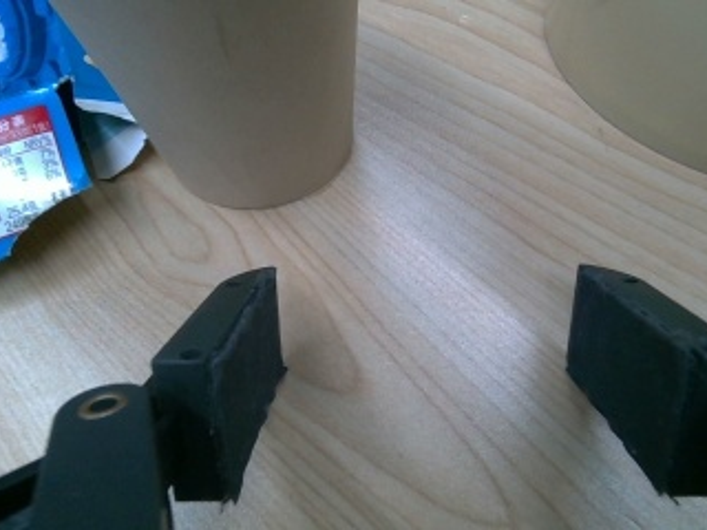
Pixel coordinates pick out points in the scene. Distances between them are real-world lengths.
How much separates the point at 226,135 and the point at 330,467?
0.072 metres

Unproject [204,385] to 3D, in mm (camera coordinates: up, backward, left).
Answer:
(-15, -61, 19)

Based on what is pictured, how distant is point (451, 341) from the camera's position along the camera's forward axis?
0.108 metres

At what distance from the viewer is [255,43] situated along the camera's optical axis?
8.8 centimetres

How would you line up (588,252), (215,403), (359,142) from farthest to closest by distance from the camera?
1. (359,142)
2. (588,252)
3. (215,403)

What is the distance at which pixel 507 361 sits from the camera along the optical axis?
0.105 m

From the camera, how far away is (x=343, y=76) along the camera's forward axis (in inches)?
4.39

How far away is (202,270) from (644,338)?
0.315ft

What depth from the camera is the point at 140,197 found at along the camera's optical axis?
0.438 ft

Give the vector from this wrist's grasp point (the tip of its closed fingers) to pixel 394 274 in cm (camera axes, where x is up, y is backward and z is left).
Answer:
(0.4, -0.5, 0.6)

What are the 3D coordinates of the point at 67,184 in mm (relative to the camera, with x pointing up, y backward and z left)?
(19, -115, 66)

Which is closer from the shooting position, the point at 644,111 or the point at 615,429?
the point at 615,429

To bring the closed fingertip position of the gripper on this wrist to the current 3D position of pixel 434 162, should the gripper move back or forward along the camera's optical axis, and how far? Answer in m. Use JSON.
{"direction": "forward", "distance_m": 0.023}

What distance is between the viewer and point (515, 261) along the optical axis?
0.117m

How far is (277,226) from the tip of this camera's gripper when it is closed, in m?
0.042

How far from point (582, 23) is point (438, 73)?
1.76 inches

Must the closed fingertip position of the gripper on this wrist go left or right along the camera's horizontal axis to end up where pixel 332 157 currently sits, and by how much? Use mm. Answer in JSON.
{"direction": "left", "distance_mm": 21}

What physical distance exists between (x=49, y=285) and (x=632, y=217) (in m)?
0.149

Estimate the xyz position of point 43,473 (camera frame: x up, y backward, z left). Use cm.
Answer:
(-2.1, -5.1, 3.2)

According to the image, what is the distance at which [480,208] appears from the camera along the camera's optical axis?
12.6 cm

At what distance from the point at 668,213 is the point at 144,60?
128 mm

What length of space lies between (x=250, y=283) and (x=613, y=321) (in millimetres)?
60

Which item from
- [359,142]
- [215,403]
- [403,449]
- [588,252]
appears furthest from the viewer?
[359,142]

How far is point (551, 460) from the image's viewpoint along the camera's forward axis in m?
0.094

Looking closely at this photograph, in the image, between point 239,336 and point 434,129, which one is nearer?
point 239,336

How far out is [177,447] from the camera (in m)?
0.062

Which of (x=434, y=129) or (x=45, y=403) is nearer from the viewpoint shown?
(x=45, y=403)
